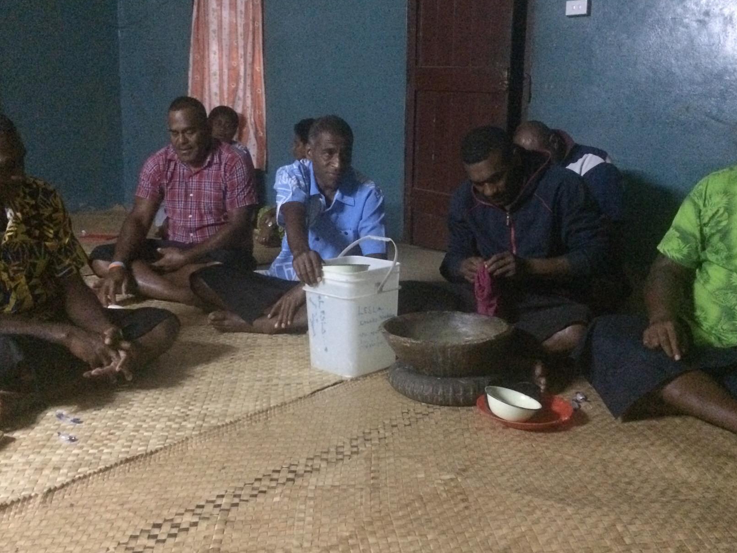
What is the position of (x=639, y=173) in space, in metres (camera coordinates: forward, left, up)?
(4.18, -1.53, 0.58)

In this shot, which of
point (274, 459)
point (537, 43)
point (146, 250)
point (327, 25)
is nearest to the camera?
point (274, 459)

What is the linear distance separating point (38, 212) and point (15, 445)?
72 centimetres

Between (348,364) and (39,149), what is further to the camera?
(39,149)

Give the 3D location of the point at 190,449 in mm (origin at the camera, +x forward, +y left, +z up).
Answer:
(2073, 490, -474)

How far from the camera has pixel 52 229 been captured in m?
2.41

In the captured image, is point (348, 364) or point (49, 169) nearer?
point (348, 364)

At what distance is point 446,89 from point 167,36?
3.14 meters

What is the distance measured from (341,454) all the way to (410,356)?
1.54 feet

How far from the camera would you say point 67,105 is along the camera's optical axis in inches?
264

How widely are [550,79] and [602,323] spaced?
2.46 meters

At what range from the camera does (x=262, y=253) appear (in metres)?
5.09

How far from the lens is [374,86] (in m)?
5.41

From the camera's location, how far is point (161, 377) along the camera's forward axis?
265cm

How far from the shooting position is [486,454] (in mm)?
2062

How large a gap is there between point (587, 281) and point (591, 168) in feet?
3.54

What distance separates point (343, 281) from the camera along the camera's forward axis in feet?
8.27

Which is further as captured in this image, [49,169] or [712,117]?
[49,169]

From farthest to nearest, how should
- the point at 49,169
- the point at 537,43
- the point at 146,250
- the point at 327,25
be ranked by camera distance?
the point at 49,169
the point at 327,25
the point at 537,43
the point at 146,250

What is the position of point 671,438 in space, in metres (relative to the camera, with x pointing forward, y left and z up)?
(2.17, -0.88, -0.47)

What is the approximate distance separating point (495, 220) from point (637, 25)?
1978 mm

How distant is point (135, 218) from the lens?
3516mm

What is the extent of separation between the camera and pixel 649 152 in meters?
4.13
